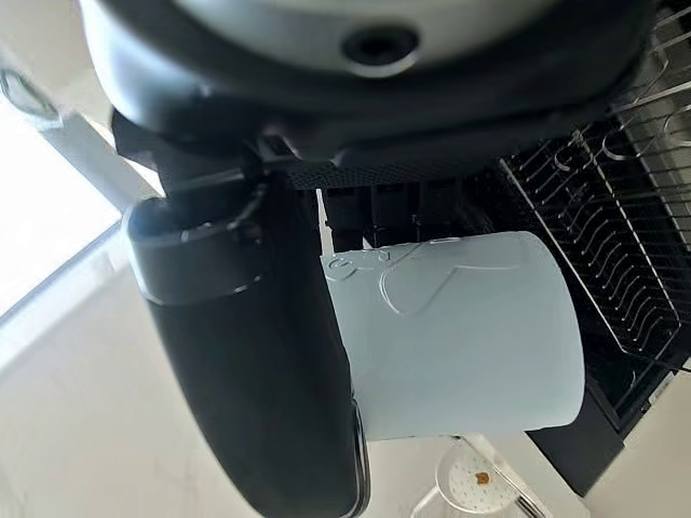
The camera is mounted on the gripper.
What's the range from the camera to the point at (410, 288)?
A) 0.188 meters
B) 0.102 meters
B)
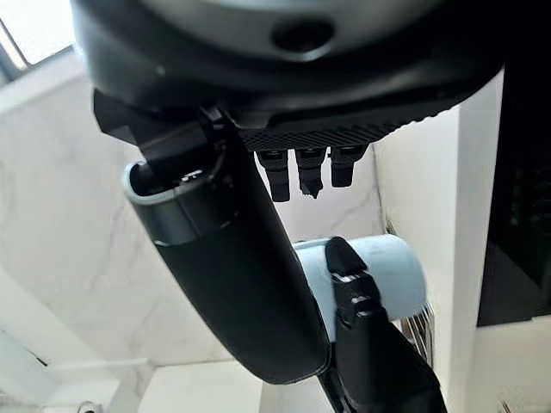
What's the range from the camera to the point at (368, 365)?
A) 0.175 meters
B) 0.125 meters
B)
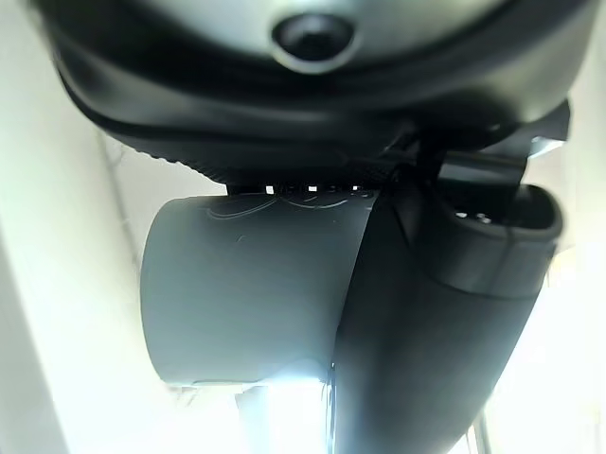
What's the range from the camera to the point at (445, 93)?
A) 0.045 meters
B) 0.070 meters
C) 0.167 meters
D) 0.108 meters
A)
